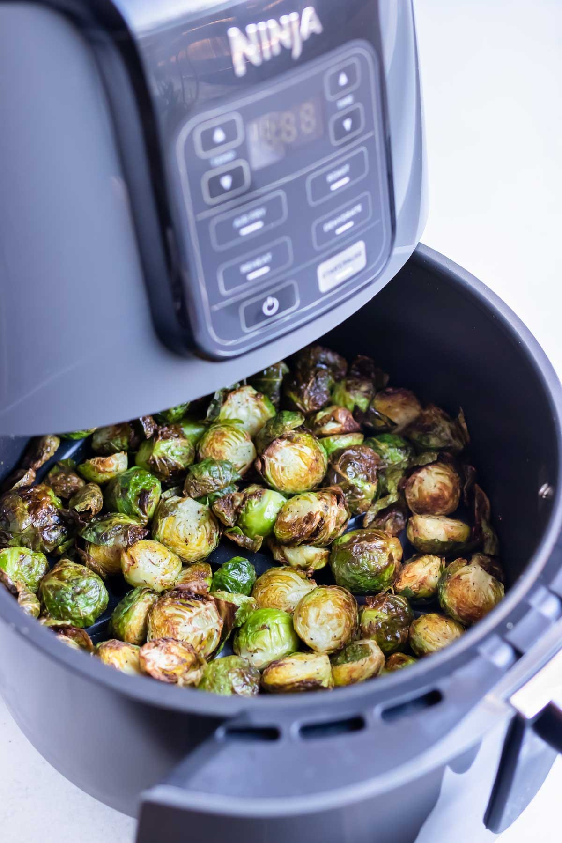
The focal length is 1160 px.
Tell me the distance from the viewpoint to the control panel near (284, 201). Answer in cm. 39.0
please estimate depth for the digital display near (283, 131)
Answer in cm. 38.2
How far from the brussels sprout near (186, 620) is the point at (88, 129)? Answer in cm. 21.9
